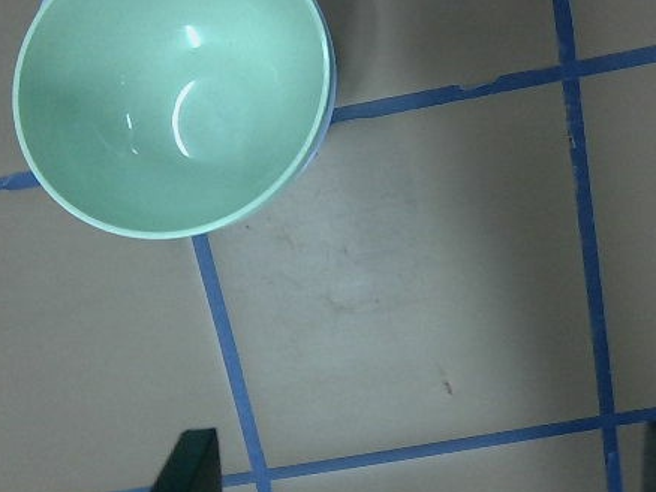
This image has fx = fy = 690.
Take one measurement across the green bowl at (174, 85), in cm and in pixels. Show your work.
Real size ≈ 15.2 cm
Edge pixels: (14, 82), (333, 82)
Size in the image = 333 − 14 = 319 px
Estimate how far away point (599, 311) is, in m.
0.449
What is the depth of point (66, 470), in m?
0.482
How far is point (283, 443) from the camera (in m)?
0.476
